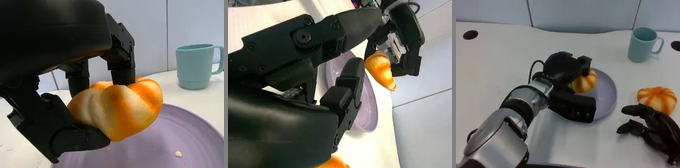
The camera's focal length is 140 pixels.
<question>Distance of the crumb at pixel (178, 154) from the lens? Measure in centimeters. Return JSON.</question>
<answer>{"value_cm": 16.0}</answer>
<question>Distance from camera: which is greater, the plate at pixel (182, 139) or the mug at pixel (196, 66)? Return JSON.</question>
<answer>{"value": "mug"}</answer>
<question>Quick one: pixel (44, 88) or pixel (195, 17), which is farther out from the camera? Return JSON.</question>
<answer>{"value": "pixel (44, 88)"}</answer>
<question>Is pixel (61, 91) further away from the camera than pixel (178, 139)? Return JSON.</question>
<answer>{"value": true}</answer>
